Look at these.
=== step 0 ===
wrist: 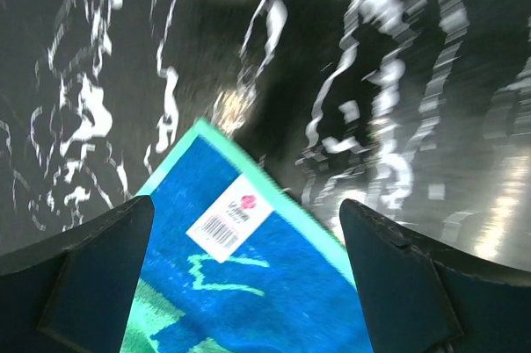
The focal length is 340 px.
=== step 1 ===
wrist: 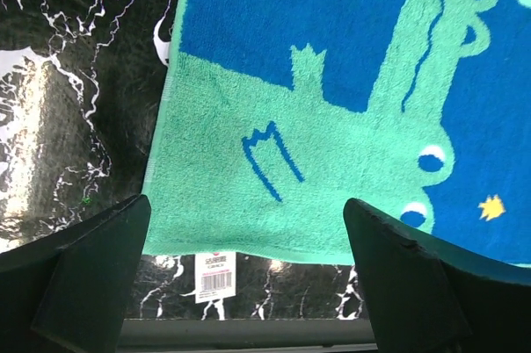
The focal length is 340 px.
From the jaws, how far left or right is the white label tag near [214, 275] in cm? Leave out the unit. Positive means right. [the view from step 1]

-2.4

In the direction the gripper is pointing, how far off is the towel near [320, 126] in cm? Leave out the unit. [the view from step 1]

10.2

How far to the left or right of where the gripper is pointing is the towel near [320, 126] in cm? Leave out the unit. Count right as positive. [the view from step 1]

5.2

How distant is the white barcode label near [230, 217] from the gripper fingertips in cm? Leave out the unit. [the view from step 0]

6.8

